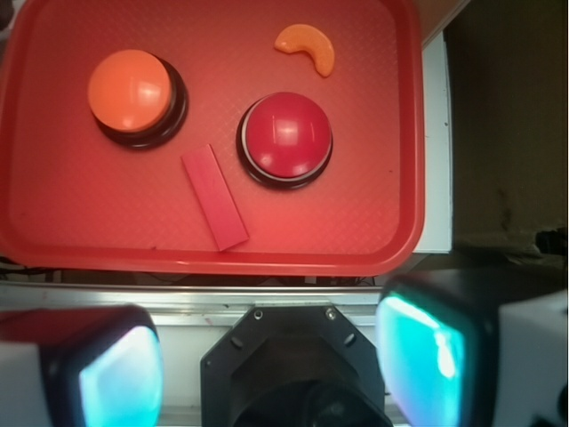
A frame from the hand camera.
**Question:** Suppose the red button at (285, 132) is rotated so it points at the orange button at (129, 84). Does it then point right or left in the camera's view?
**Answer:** left

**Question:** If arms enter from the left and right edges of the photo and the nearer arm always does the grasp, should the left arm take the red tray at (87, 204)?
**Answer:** yes

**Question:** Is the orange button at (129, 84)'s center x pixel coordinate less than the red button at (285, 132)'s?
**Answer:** yes

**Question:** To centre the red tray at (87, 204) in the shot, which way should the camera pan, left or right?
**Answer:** left

